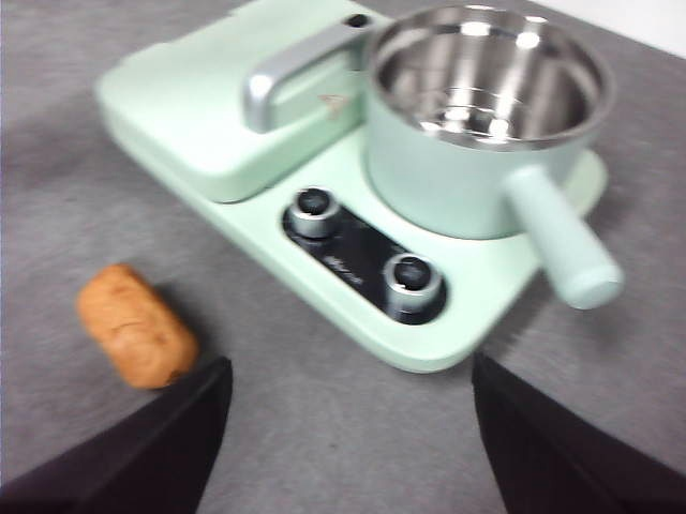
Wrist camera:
Lining up the fingers on the mint-green steamer pot located at <487, 101> means moving them 0.11 metres to the right and 0.05 metres up.
Compared with the fingertips, the potato located at <146, 342> sits off to the side by 0.13 metres to the left.
The distance from the fingertips to the pot handle located at <584, 275> is 0.17 metres.
